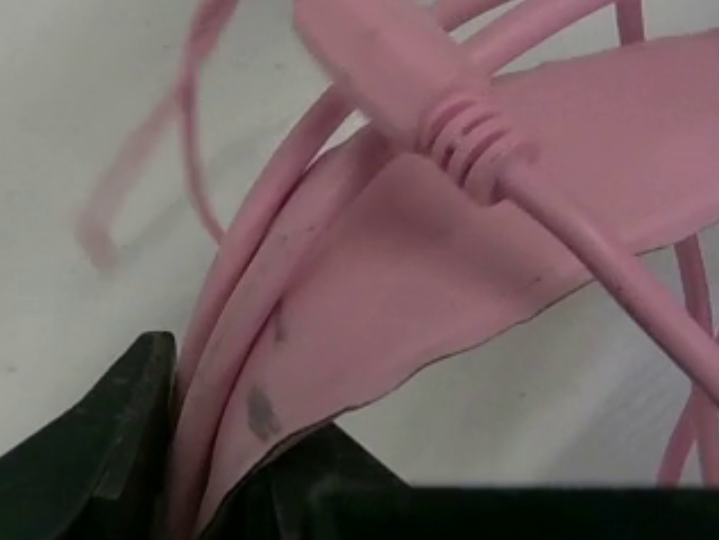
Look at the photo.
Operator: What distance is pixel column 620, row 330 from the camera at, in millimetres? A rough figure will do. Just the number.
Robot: 308
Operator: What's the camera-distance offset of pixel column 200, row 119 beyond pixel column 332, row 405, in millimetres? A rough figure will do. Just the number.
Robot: 200
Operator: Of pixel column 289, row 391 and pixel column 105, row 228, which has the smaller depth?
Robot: pixel column 289, row 391
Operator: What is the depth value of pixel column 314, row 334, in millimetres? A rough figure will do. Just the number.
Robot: 97
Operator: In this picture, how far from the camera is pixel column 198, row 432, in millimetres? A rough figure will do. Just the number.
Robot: 99
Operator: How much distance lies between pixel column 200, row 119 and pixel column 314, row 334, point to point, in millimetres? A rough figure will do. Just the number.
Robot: 209
